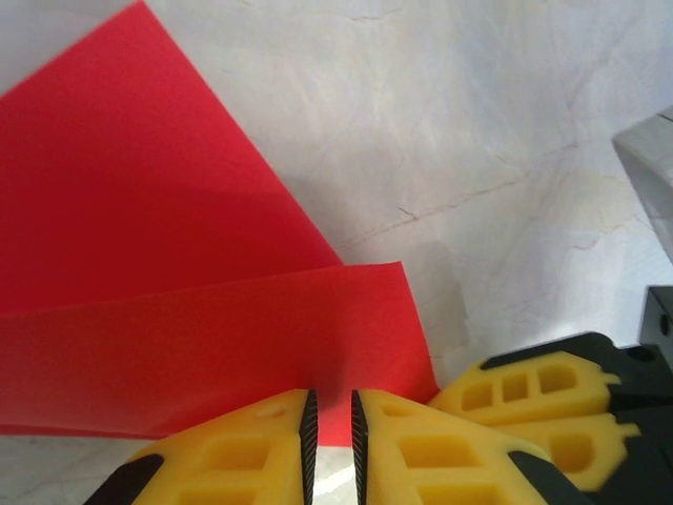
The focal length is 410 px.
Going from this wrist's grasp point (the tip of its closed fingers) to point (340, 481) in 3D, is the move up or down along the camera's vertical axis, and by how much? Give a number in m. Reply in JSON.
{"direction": "down", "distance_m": 0.032}

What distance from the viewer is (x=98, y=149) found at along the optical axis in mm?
66

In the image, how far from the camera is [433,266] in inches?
5.11

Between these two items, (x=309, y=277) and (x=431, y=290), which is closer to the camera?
(x=309, y=277)

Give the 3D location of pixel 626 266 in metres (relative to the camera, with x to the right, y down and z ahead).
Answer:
(0.163, 0.007, 0.226)

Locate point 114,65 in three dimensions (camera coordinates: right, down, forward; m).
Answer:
(-0.036, -0.031, 0.068)

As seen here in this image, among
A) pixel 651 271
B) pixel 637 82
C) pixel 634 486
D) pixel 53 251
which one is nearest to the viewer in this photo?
pixel 53 251

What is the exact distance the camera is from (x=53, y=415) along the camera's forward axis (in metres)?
0.067

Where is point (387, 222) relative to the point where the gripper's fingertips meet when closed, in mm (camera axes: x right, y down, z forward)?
(15, -44, 22)

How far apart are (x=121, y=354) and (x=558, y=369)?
4.59 inches

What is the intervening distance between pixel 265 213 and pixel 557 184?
13.6 centimetres

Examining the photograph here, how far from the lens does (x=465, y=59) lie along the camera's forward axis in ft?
0.399

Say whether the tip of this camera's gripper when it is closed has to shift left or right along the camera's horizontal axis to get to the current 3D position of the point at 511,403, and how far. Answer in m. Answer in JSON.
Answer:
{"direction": "right", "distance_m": 0.051}

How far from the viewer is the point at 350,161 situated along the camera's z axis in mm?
104

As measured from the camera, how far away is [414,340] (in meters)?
0.100

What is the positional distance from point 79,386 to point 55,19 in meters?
0.059

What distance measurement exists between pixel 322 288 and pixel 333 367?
20mm

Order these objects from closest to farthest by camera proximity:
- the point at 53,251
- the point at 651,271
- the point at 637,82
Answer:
the point at 53,251
the point at 637,82
the point at 651,271

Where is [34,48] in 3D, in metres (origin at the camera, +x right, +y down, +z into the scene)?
(-0.047, -0.032, 0.064)

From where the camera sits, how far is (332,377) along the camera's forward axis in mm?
90

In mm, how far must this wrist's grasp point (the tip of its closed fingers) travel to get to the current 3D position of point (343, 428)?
12

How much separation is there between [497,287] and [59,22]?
5.76 inches

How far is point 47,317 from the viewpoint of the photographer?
0.062 metres

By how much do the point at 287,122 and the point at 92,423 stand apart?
0.228 feet

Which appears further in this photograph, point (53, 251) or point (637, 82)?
point (637, 82)

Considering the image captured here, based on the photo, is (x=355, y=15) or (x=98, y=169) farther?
(x=355, y=15)

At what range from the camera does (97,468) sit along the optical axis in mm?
81
